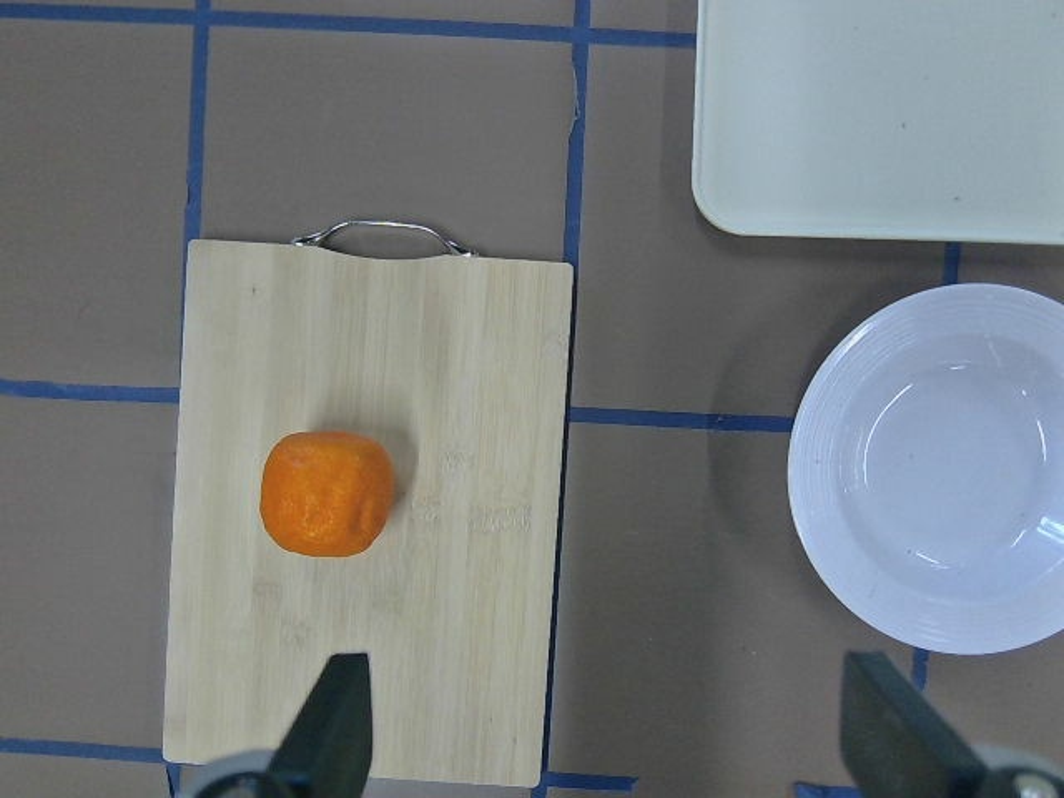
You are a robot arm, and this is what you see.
Q1. How wide does the orange measure in cm? Roughly is fine.
A1. 7cm

Q2. Of the white round plate and the orange, which has the smaller depth?
A2. The orange

